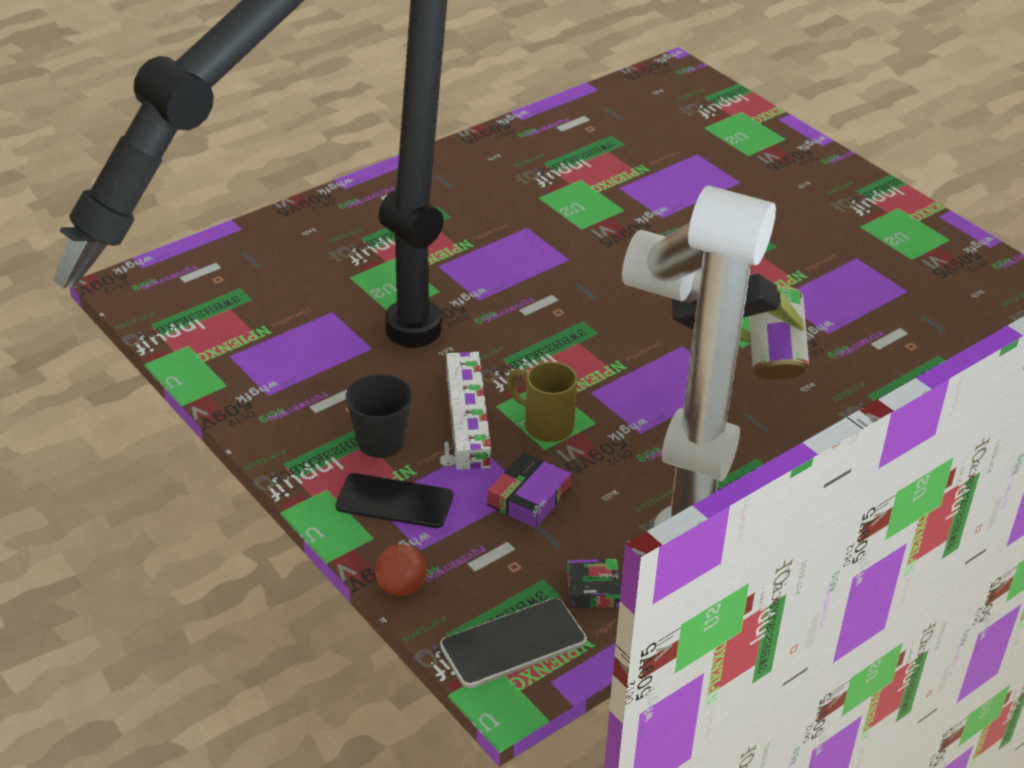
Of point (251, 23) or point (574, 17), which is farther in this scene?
point (574, 17)

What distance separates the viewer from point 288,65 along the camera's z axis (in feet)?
14.788

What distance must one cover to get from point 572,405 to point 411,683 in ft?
3.011

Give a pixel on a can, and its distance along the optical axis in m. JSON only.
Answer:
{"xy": [779, 342], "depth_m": 2.130}

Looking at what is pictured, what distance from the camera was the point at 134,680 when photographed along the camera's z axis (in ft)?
9.396

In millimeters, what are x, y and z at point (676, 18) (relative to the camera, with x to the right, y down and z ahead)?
(484, -1076, 4764)

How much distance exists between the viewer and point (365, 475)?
210.4cm

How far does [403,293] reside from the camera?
227.3cm

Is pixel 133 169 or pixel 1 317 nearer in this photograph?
pixel 133 169

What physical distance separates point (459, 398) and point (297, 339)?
0.952 feet

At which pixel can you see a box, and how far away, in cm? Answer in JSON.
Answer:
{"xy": [529, 489], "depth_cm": 206.2}

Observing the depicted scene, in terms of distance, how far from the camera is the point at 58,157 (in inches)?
162.61

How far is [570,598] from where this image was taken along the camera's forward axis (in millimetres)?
1951

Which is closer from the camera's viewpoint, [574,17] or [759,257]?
[759,257]

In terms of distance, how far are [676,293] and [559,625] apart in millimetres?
416

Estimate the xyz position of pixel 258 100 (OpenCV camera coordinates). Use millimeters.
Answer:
(-683, -764, 4362)

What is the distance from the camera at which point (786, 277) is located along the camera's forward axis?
2.464m

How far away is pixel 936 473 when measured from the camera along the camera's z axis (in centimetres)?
163.5

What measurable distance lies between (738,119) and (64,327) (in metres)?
1.640
